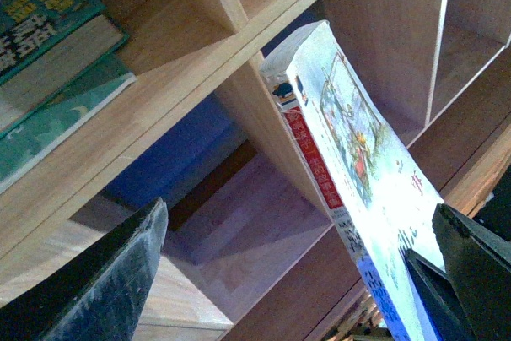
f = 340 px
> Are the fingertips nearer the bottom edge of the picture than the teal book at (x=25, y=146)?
Yes.
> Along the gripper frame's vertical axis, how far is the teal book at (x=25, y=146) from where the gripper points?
Down: 9.0 centimeters.
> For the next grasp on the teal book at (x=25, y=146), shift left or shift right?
Left.
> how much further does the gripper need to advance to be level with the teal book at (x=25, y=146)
19.2 centimeters.
